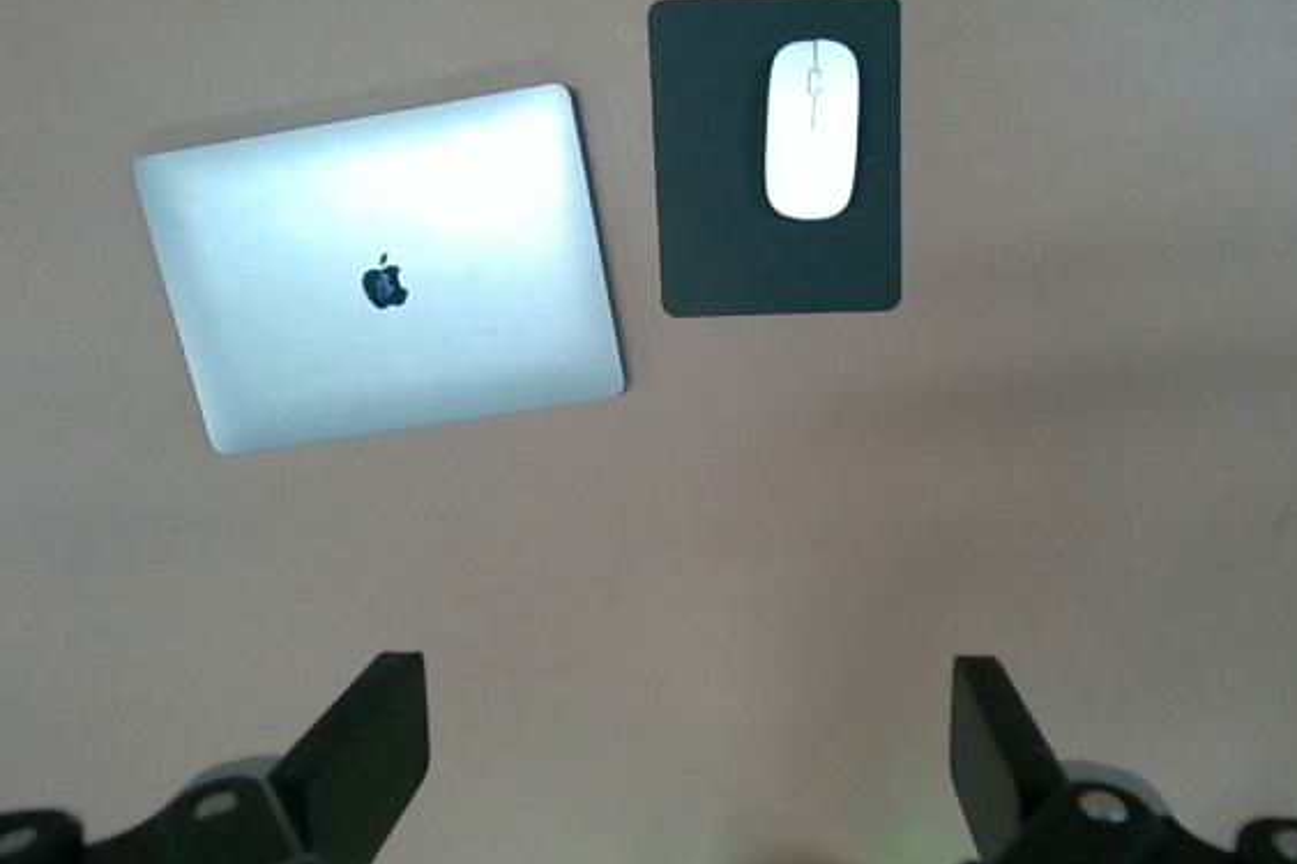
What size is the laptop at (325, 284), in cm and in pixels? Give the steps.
Actual size ≈ 30.5 cm
Endpoints: (173, 312), (595, 237)
Size in the image = √((595 − 173)² + (312 − 237)²) = 429 px
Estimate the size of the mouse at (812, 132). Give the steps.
Actual size ≈ 11.4 cm
Endpoints: (812, 40), (812, 220)
Size in the image = 220 − 40 = 180 px
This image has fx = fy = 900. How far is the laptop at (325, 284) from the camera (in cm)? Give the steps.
Depth = focal length × actual size ÷ size in the image = 900 × 30.5 ÷ 429 = 64.0 cm
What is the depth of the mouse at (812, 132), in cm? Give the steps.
Depth = focal length × actual size ÷ size in the image = 900 × 11.4 ÷ 180 = 57.0 cm
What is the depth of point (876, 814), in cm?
69.6
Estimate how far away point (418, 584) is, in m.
0.664
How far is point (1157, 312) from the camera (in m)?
0.614
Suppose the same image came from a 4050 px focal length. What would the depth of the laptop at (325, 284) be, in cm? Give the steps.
Depth = focal length × actual size ÷ size in the image = 4050 × 30.5 ÷ 429 = 287.9 cm
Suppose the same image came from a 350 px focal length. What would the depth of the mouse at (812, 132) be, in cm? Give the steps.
Depth = focal length × actual size ÷ size in the image = 350 × 11.4 ÷ 180 = 22.2 cm
